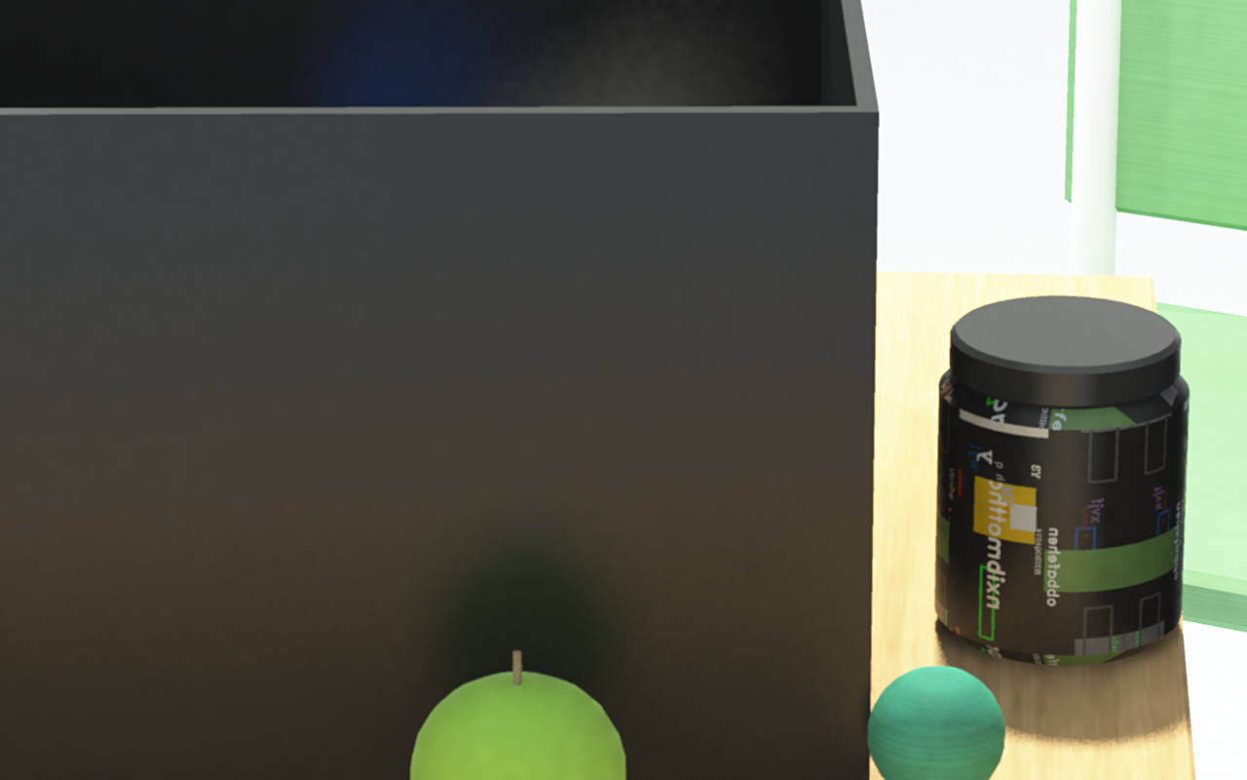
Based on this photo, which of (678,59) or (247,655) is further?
(678,59)

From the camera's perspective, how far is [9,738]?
1557 mm

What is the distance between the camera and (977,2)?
5491 mm

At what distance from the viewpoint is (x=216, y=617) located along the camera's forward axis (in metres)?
1.543

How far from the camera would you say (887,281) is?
80.08 inches

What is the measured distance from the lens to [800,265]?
4.934 feet

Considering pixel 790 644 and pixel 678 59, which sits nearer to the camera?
pixel 790 644

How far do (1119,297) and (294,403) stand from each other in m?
0.580

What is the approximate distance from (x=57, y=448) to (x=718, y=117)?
227mm

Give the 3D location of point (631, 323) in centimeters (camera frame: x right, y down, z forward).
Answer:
(0.3, -2.0, 151.0)

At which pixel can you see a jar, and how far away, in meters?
(1061, 480), 1.625 meters

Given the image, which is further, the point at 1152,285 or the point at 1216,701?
the point at 1216,701

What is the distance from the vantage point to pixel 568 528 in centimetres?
153.3

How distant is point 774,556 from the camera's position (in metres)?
1.536

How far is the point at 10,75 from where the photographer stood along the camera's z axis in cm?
178.9

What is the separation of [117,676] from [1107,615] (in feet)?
1.085

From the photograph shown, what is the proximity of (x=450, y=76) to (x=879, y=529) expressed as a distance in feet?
0.733

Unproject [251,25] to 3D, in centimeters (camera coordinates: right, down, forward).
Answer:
(-13.3, -13.0, 178.3)
